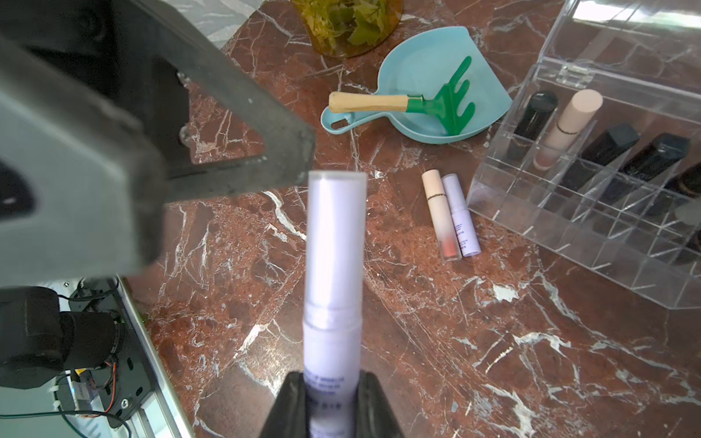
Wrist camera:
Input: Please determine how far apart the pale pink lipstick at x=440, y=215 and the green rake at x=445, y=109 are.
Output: Approximately 12.3 cm
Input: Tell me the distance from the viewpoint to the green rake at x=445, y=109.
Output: Approximately 35.0 cm
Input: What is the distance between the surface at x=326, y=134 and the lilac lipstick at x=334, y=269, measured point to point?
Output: Approximately 33.2 cm
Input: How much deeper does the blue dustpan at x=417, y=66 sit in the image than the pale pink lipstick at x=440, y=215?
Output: Approximately 7.4 cm
